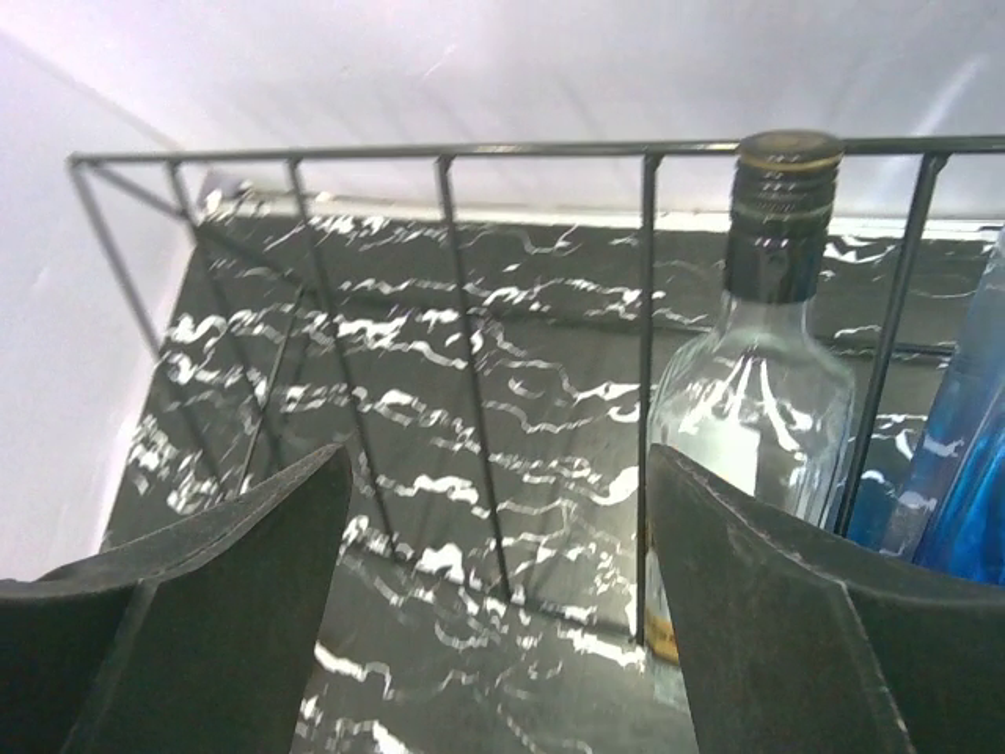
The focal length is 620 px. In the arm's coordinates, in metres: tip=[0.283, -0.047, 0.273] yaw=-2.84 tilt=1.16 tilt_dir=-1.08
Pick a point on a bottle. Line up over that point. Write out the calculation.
Bottle: at (756, 399)
Spot straight below the gripper: (669, 513)
Error right in the image ≈ 0.059 m
Error up in the image ≈ 0.027 m
Image right, in the arm's axes = (cos(yaw), sin(yaw)) = (cos(-2.84), sin(-2.84)) = (-0.955, -0.297)
Image up, in the arm's axes = (-sin(yaw), cos(yaw)) = (0.297, -0.955)
Move = error right × image right + error up × image up = 0.059 × (-0.955, -0.297) + 0.027 × (0.297, -0.955) = (-0.048, -0.043) m
New position = tip + move = (0.283, -0.047) + (-0.048, -0.043) = (0.235, -0.090) m
Distance to move = √((-0.048)² + (-0.043)²) = 0.064 m
Lined up before moving (within 0.02 m)? 0.064 ≥ 0.02, so no
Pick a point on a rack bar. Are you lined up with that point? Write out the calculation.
Rack bar: at (933, 164)
Spot straight below the gripper: (669, 513)
Error right in the image ≈ 0.114 m
Error up in the image ≈ 0.087 m
Image right, in the arm's axes = (cos(yaw), sin(yaw)) = (cos(-2.84), sin(-2.84)) = (-0.955, -0.297)
Image up, in the arm's axes = (-sin(yaw), cos(yaw)) = (0.297, -0.955)
Move = error right × image right + error up × image up = 0.114 × (-0.955, -0.297) + 0.087 × (0.297, -0.955) = (-0.083, -0.117) m
New position = tip + move = (0.283, -0.047) + (-0.083, -0.117) = (0.200, -0.164) m
Distance to move = √((-0.083)² + (-0.117)²) = 0.143 m
Lined up (within 0.02 m)? 0.143 ≥ 0.02, so no
